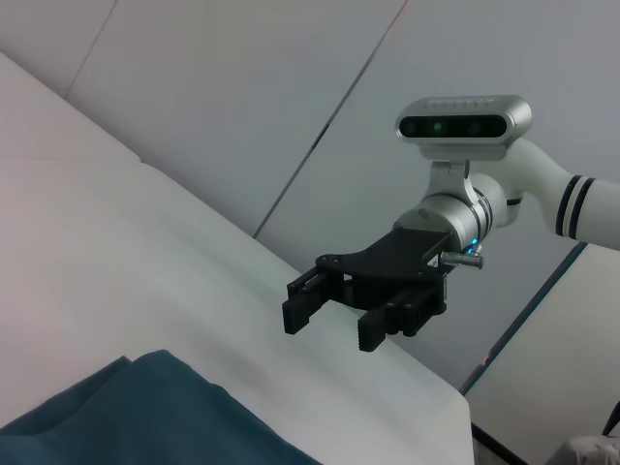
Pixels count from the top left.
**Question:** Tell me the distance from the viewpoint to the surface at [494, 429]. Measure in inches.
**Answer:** 88.3in

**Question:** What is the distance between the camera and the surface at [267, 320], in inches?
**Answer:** 25.8in

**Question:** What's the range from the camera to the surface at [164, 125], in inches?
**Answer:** 37.8in

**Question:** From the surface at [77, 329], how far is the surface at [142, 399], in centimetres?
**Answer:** 9.8cm

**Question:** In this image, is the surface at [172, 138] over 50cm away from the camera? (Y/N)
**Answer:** Y

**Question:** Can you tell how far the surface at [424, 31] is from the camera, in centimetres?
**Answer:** 84.5cm

